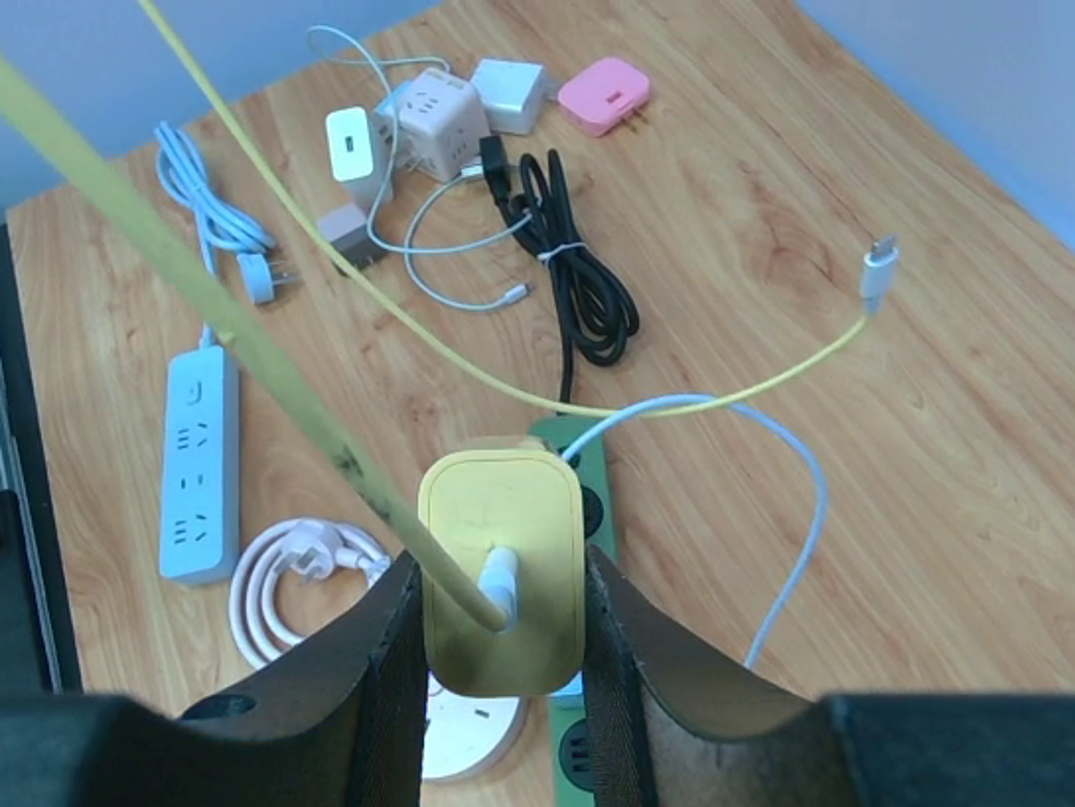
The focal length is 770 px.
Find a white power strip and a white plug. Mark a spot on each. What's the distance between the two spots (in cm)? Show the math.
White power strip: at (200, 423), depth ≈ 52.8 cm
White plug: at (440, 109), depth ≈ 57.5 cm
Difference in the image plane ≈ 29.0 cm
Depth difference = 57.5 - 52.8 = 4.7 cm
Distance = √(difference in the image plane² + depth difference²) = √(29.0² + 4.7²) = 29.4 cm
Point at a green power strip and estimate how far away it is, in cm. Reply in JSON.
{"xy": [569, 731], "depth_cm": 39.6}
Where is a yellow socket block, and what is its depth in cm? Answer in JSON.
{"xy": [503, 494], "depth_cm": 12.6}
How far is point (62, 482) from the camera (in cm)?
56.3
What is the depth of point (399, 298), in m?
0.578
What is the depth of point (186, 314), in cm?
61.1
